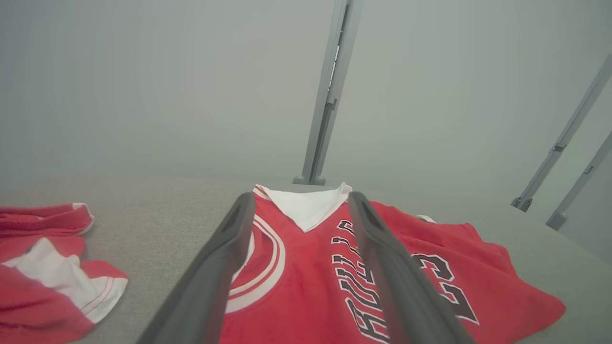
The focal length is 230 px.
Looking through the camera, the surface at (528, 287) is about 26 cm away.
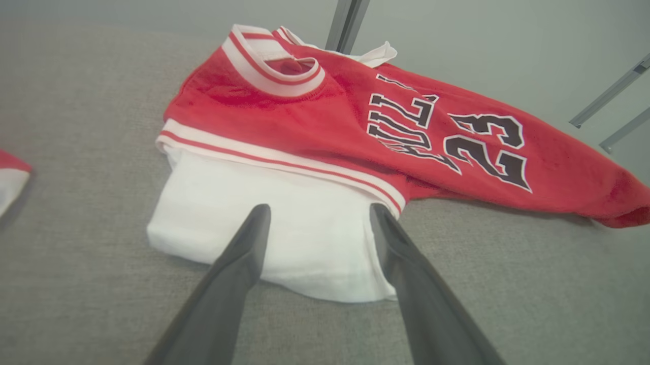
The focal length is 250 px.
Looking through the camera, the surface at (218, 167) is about 14 cm away.
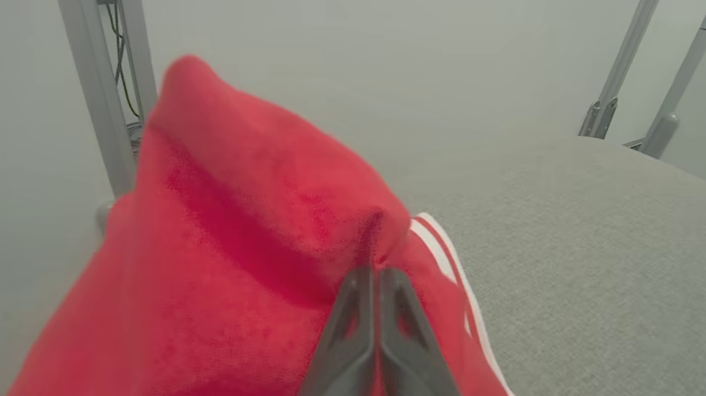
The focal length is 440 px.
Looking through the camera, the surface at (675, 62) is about 91 cm away.
